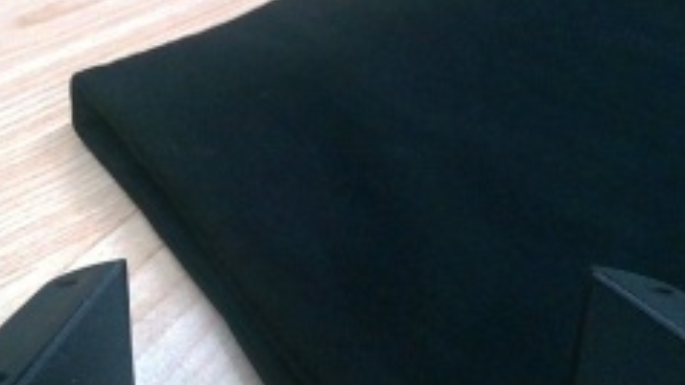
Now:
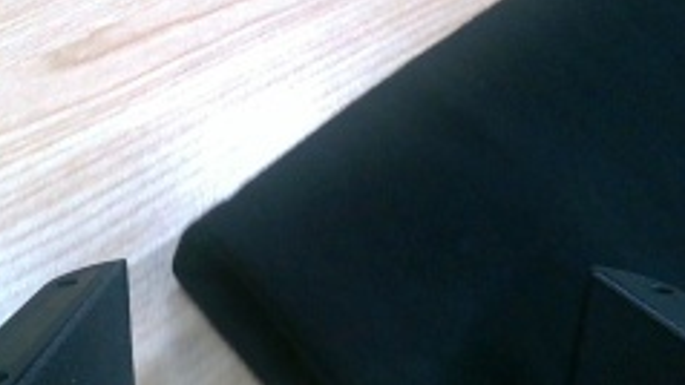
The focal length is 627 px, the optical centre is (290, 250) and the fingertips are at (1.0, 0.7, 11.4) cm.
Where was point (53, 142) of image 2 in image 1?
[10, 66]
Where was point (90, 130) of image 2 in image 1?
[37, 59]
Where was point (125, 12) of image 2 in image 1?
out of view
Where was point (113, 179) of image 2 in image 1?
[47, 84]
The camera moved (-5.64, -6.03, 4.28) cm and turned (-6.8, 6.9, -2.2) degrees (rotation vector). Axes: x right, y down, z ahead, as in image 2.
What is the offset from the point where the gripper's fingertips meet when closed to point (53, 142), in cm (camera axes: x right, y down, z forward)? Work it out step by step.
Same point in image 1: (10, 66)
Lens distortion: small
Corrected for the turn = (10, 66) rotated by (6.8, -6.9, 2.2) degrees = (-92, -47)
Shift in y = -47 - 142 = -189 px
Pixels from centre = -47 - 250 = -297 px
Depth = (focal length × move down - pixels from centre × move ahead) / shift = (627 × (-6.03) - (-297) × 4.28) / (-189) = (-3780.81 - (-1271.16)) / (-189) = -2509.65 / (-189) = 13.3 cm
Right of the camera = (x - centre x) × depth / focal length = (53 - 290) × 13.3 / 627 = -5.0 cm
Down from the camera = (y - centre y) × depth / focal length = (142 - 250) × 13.3 / 627 = -2.3 cm
Offset = (right, down, depth) - fingertips = (-5.0, -2.3, 13.3) - (1.0, 0.7, 11.4) = (-6.0, -3.0, 1.9) cm
Would closing now pinch that exact spot? no
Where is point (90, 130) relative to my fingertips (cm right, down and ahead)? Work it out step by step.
Same point in image 1: (37, 59)
Lens distortion: small
Corrected for the turn = (37, 59) rotated by (6.8, -6.9, 2.2) degrees = (-61, -53)
Shift in y = -53 - 130 = -183 px
Pixels from centre = -53 - 250 = -303 px
Depth = (focal length × move down - pixels from centre × move ahead) / shift = (627 × (-6.03) - (-303) × 4.28) / (-183) = (-3780.81 - (-1296.84)) / (-183) = -2483.97 / (-183) = 13.6 cm
Right of the camera = (x - centre x) × depth / focal length = (90 - 290) × 13.6 / 627 = -4.3 cm
Down from the camera = (y - centre y) × depth / focal length = (130 - 250) × 13.6 / 627 = -2.6 cm
Offset = (right, down, depth) - fingertips = (-4.3, -2.6, 13.6) - (1.0, 0.7, 11.4) = (-5.3, -3.3, 2.2) cm
Would closing now pinch that exact spot? no
